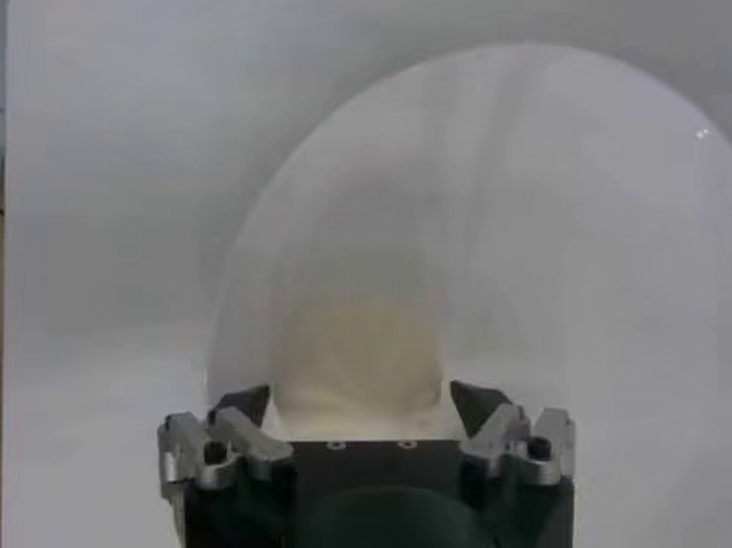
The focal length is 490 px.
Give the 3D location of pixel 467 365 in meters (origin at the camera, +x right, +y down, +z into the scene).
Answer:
(0.053, 0.048, 0.260)

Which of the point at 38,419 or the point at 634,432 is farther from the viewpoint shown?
the point at 634,432

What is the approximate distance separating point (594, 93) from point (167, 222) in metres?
0.211

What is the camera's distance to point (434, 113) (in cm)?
22.7

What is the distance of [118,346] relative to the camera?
22.3cm

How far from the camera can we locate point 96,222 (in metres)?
0.217

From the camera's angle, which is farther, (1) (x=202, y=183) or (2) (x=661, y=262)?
(2) (x=661, y=262)

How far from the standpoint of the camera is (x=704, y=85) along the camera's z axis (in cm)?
28.5

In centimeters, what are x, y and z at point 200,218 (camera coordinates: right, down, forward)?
(-7.8, -2.6, 22.8)

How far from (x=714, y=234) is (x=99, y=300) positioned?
1.029 ft

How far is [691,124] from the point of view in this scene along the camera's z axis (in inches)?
9.89

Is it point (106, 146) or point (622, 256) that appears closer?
point (106, 146)

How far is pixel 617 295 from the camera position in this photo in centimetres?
27.6

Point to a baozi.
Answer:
(357, 361)

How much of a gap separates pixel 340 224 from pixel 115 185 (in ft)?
0.343

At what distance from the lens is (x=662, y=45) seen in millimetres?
277

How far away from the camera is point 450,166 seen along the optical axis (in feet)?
0.791

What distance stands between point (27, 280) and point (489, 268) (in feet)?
0.729
